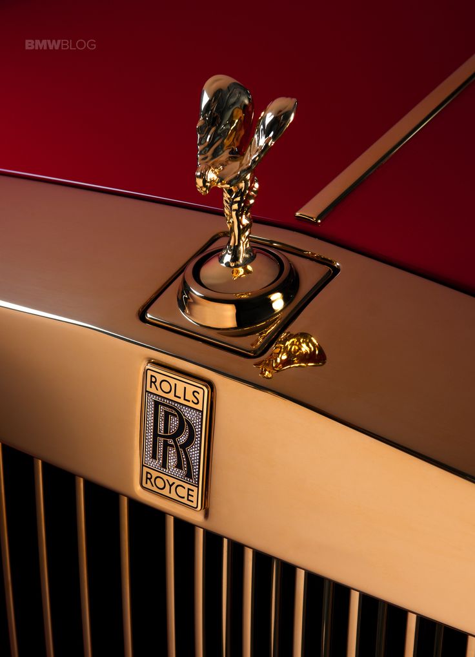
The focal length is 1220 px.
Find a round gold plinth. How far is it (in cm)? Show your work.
Position in the image: (236, 289)
Opposite edges: (178, 299), (298, 280)
Size in pixels = sqrt((298 - 178)^2 + (299 - 280)^2) = 121 px
Physical size ≈ 5.6 cm
Depth = focal length * physical size / size in pixels = 1220 * 5.6 / 121 = 56.5 cm
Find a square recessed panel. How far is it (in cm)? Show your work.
Position in the image: (255, 336)
Opposite edges: (146, 322), (336, 273)
Size in pixels = sqrt((336 - 146)^2 + (322 - 273)^2) = 196 px
Physical size ≈ 9.1 cm
Depth = focal length * physical size / size in pixels = 1220 * 9.1 / 196 = 56.6 cm
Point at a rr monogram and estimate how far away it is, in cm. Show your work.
Position in the image: (172, 437)
Opposite edges: (162, 402), (187, 478)
Size in pixels = sqrt((187 - 162)^2 + (478 - 402)^2) = 80 px
Physical size ≈ 3.7 cm
Depth = focal length * physical size / size in pixels = 1220 * 3.7 / 80 = 56.4 cm
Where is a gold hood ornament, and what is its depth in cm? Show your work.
Position in the image: (232, 168)
Opposite edges: (234, 79), (236, 330)
Size in pixels = sqrt((236 - 234)^2 + (330 - 79)^2) = 251 px
Physical size ≈ 11.5 cm
Depth = focal length * physical size / size in pixels = 1220 * 11.5 / 251 = 55.9 cm
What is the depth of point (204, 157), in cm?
54.0
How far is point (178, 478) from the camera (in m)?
0.565
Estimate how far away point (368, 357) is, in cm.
54.6
